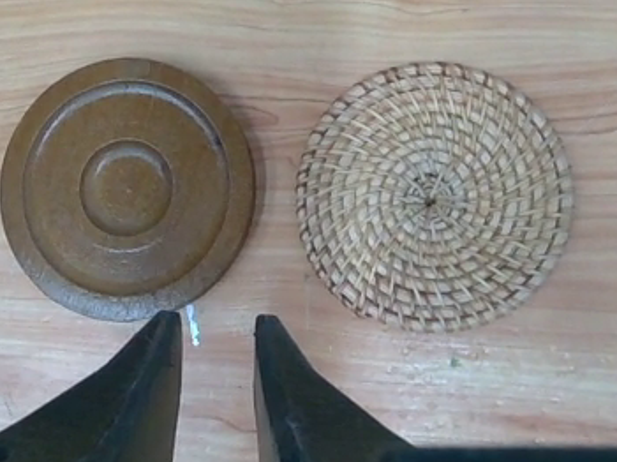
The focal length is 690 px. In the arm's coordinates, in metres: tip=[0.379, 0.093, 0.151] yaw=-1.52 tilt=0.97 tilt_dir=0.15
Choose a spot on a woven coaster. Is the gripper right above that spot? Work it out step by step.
Woven coaster: pixel (436, 175)
Spot straight below the gripper: (278, 320)
Offset right in the picture ≈ 0.064 m
Offset up in the picture ≈ 0.057 m
Picture right, in the arm's axes = (cos(yaw), sin(yaw)) = (cos(-1.52), sin(-1.52)) = (0.051, -0.999)
Picture up, in the arm's axes = (-sin(yaw), cos(yaw)) = (0.999, 0.051)
Move = offset right × picture right + offset up × picture up = 0.064 × (0.051, -0.999) + 0.057 × (0.999, 0.051) = (0.060, -0.061) m
Target = tip + move = (0.379, 0.093) + (0.060, -0.061) = (0.439, 0.032) m
Length of the move = √(0.060² + (-0.061)²) = 0.086 m
Lined up (within 0.02 m)? 0.086 ≥ 0.02, so no
